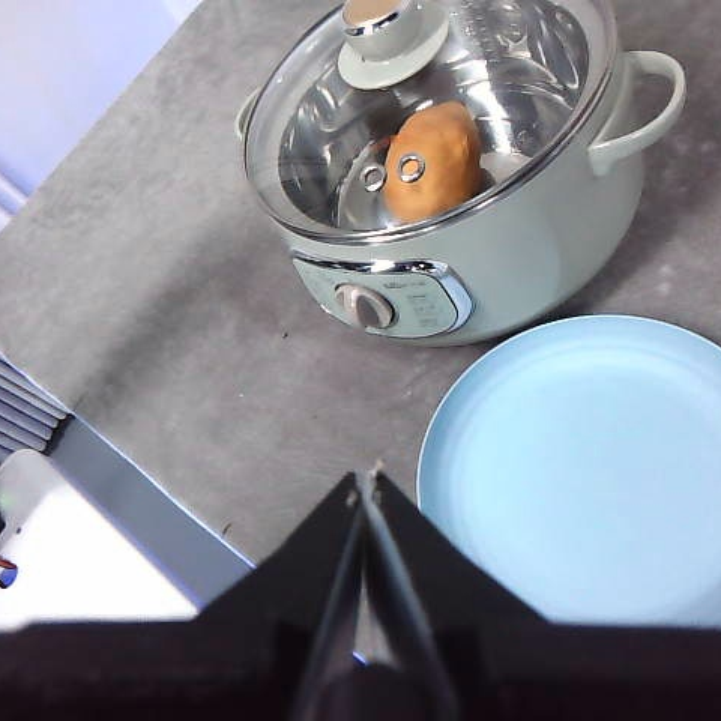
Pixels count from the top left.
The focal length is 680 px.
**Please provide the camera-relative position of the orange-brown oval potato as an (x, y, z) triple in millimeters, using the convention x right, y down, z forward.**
(48, -143, 432)

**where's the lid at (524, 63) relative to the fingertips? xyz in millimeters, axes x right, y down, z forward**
(111, -231, 339)

